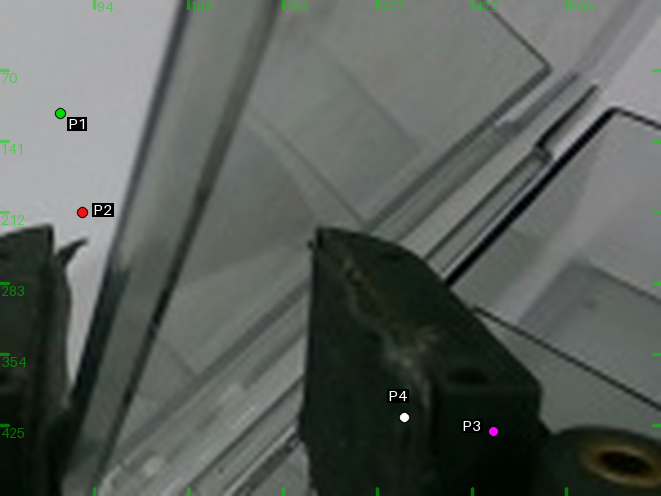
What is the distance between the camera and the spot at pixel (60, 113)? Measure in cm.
29.7
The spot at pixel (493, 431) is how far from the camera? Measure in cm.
7.7
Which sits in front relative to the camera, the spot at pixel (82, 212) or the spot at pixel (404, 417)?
spot at pixel (404, 417)
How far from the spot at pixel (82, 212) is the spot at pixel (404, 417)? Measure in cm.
19.8
